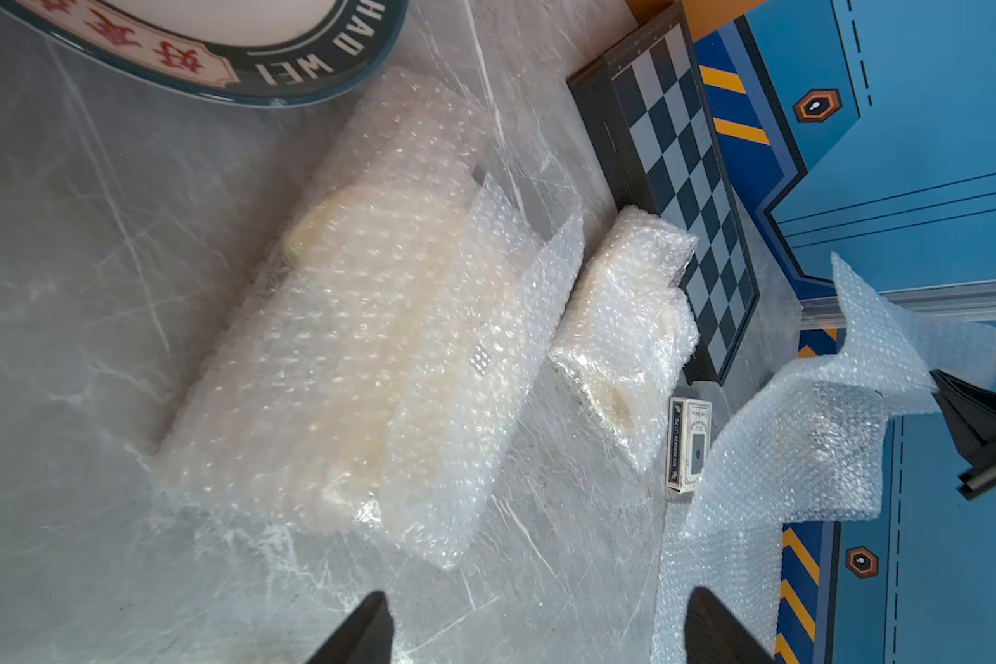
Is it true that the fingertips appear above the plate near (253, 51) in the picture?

No.

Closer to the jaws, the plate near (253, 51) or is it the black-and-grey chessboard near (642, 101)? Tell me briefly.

That's the plate.

